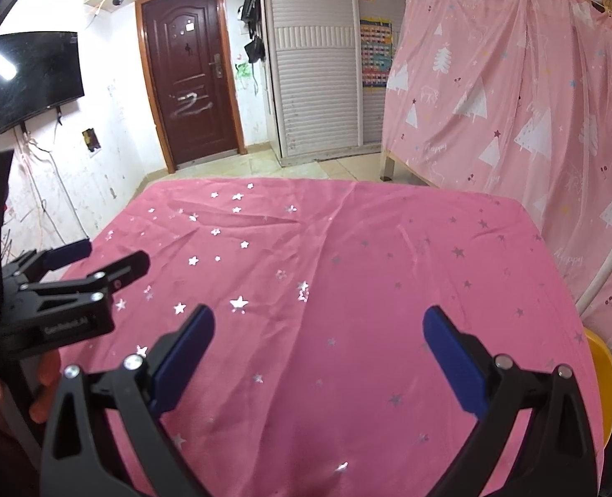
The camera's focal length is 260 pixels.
Calculate the distance from the surface at (314, 425) to the surface at (406, 104).
Options: 1.67 m | 0.92 m
1.67 m
When you look at this picture and think about how far things are from the camera, which would you say is nearer, the surface at (364, 278) or the surface at (489, 365)?
Options: the surface at (364, 278) | the surface at (489, 365)
the surface at (489, 365)
depth from camera for the surface at (217, 162)
Options: 2.46 m | 1.26 m
2.46 m
As seen in the photo, which lies farther from the camera: the surface at (314, 425) or the surface at (374, 36)?
Options: the surface at (374, 36) | the surface at (314, 425)
the surface at (374, 36)
i need the depth for the surface at (406, 104)
Options: 2.10 m | 3.34 m | 0.82 m | 1.31 m
1.31 m
